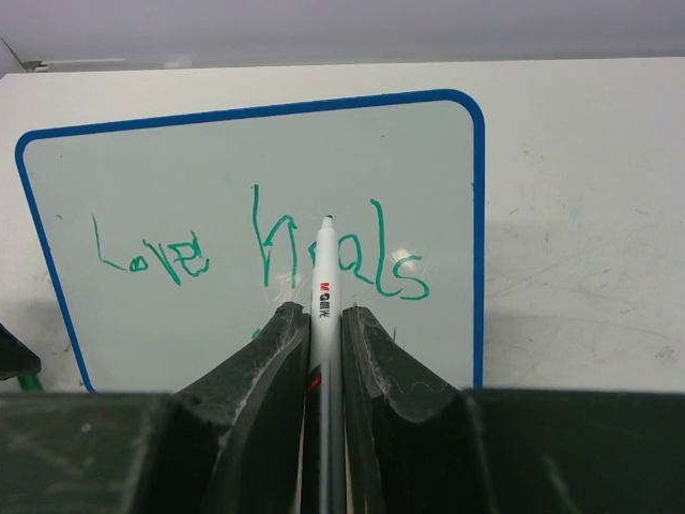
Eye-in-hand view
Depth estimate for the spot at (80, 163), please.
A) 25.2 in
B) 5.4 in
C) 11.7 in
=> C
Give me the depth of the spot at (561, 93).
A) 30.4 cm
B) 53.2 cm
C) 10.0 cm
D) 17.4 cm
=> B
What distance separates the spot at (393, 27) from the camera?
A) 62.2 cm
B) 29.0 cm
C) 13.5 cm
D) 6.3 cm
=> A
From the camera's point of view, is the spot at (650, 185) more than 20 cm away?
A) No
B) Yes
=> B
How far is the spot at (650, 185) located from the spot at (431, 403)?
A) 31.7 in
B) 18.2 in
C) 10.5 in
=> B
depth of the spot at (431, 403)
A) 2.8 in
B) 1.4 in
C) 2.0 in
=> A
